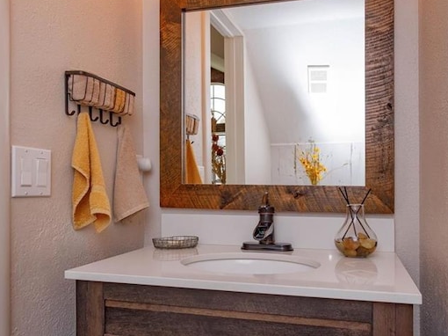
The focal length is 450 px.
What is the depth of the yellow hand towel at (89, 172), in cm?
134.3
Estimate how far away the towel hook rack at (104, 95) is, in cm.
135.7
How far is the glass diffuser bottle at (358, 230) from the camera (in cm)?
138.3
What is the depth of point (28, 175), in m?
1.15
